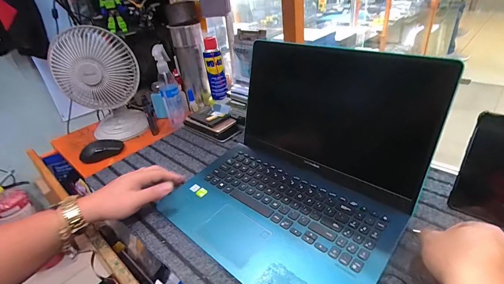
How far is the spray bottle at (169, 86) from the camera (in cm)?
75.9
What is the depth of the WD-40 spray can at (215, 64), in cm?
76.0
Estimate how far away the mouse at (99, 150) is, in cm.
69.2
